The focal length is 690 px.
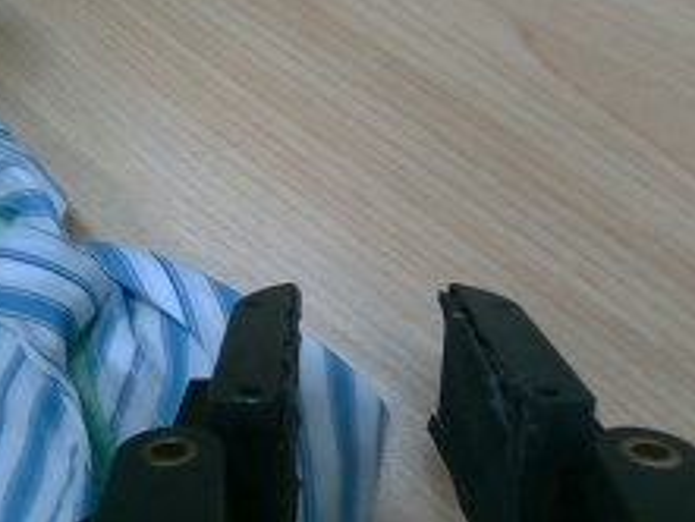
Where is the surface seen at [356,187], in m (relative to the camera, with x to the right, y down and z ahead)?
(0.002, -0.015, 0.140)

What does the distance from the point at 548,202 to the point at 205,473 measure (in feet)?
0.317

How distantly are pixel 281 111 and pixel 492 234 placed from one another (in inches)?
2.03

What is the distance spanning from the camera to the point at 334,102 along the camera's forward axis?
0.149 metres

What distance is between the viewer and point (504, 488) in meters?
0.074

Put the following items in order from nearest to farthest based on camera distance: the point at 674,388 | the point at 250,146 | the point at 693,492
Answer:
1. the point at 693,492
2. the point at 674,388
3. the point at 250,146

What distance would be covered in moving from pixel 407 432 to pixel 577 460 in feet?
0.148

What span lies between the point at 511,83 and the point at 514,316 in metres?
0.076

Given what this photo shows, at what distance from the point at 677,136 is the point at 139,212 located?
0.110 meters

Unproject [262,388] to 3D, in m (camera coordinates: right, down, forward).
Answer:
(-0.009, 0.014, 0.072)

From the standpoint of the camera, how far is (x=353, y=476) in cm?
9.9

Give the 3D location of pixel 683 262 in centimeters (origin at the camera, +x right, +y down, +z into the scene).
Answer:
(6.3, 0.0, 13.2)

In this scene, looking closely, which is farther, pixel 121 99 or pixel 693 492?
pixel 121 99

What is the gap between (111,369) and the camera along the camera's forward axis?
0.096 m

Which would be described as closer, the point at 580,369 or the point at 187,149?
the point at 580,369

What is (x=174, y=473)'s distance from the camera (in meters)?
0.063

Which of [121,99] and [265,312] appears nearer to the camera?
[265,312]

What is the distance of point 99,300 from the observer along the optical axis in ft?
0.330

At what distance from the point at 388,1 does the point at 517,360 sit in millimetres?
108

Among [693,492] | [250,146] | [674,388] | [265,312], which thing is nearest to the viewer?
[693,492]

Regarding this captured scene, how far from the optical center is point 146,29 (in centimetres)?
15.8

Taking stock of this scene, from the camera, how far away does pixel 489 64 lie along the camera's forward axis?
15.2 centimetres

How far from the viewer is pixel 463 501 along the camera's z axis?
0.089 meters
